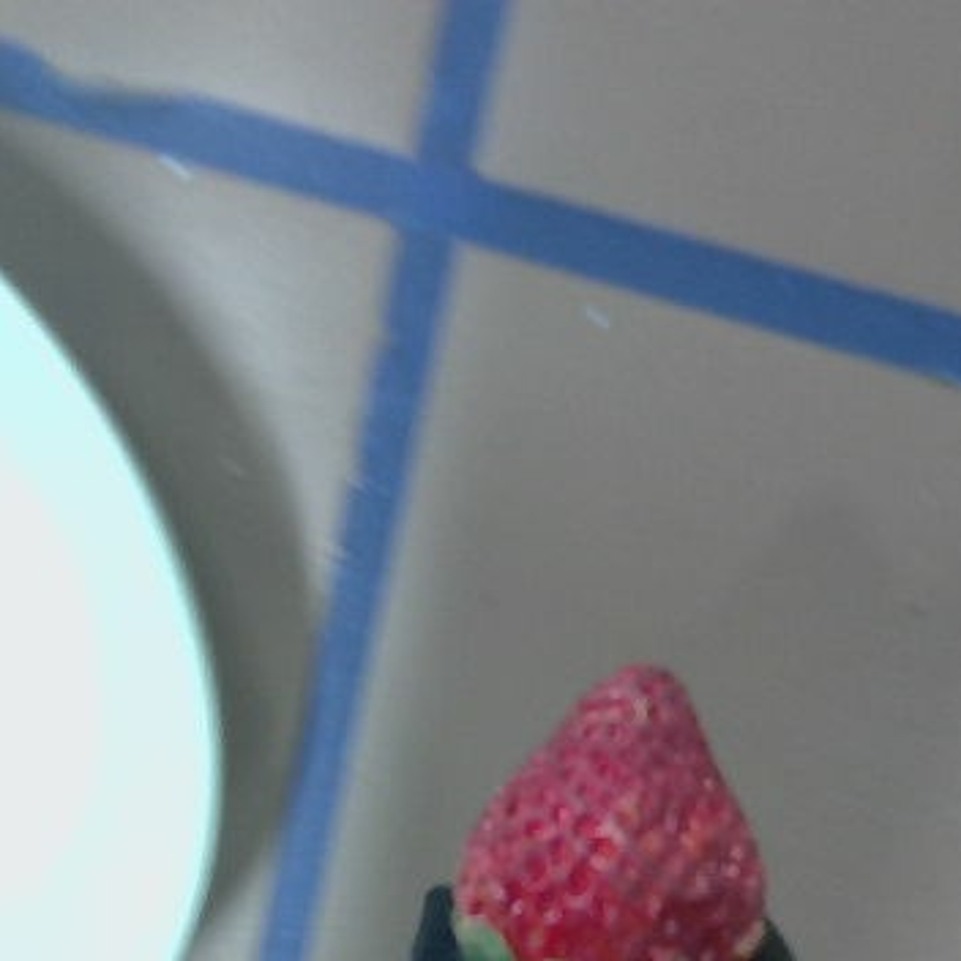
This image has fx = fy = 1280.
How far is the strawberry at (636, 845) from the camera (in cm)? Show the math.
Actual size ≈ 3.0 cm
Endpoints: (470, 838), (757, 851)
Size in pixels = √((757 - 470)² + (851 - 838)²) = 287 px
Depth = focal length · actual size / size in pixels = 1280 · 3.0 / 287 = 13.4 cm
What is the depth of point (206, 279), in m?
0.189
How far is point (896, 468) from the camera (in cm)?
18.8
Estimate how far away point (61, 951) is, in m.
0.227
